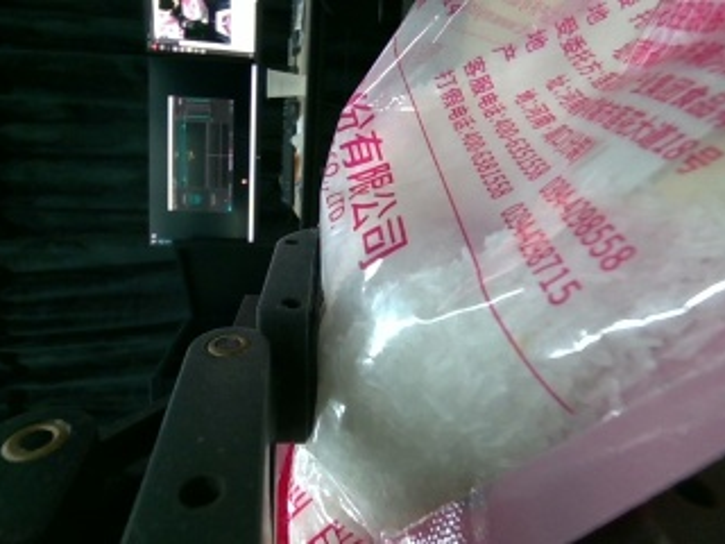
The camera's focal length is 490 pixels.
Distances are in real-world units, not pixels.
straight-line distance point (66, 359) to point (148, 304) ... 0.44 m
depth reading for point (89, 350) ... 2.13 m
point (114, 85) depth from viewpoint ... 1.89 m
